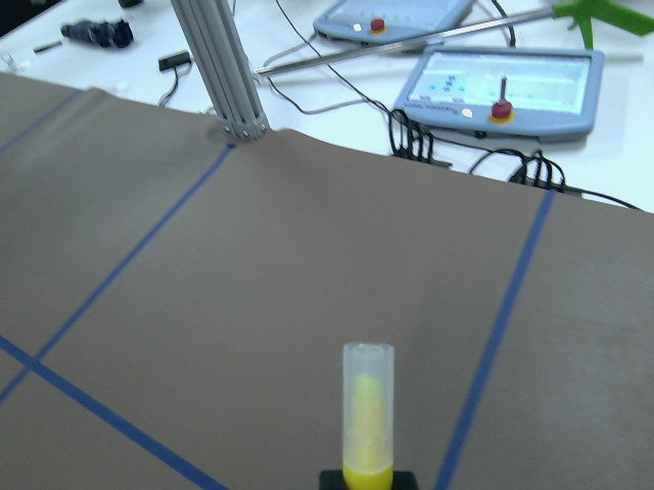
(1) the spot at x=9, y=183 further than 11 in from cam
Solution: Yes.
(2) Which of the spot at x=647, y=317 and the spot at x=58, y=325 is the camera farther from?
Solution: Measured from the camera, the farther of the spot at x=647, y=317 and the spot at x=58, y=325 is the spot at x=58, y=325.
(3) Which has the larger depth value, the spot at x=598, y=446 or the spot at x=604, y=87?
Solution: Seen from the camera, of the spot at x=598, y=446 and the spot at x=604, y=87 the further one is the spot at x=604, y=87.
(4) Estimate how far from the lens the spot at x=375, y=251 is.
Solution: The camera sees the spot at x=375, y=251 at a depth of 19.2 in.
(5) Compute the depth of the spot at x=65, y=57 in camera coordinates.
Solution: Measured from the camera, the spot at x=65, y=57 is 48.5 in away.
